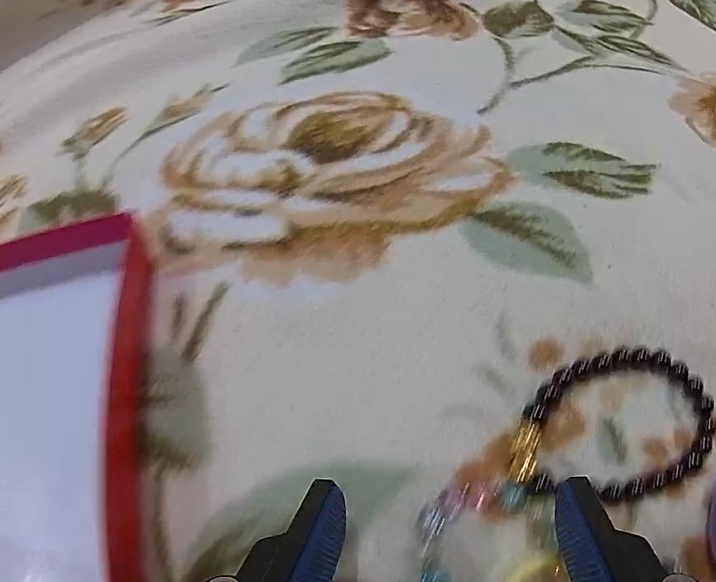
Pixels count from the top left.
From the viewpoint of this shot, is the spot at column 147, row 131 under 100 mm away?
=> No
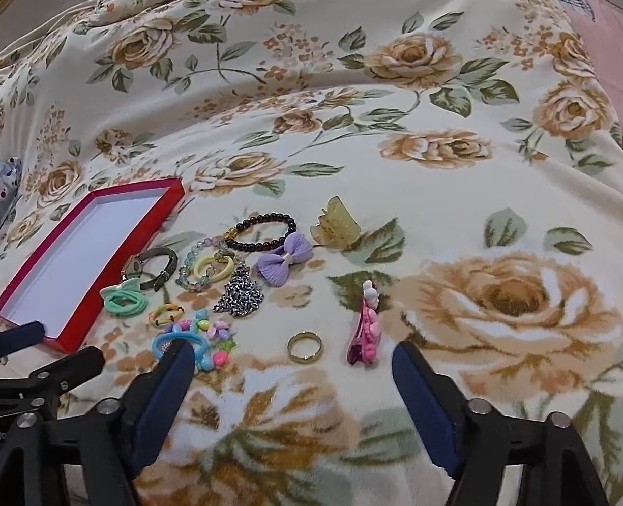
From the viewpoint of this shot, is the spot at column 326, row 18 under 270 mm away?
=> No
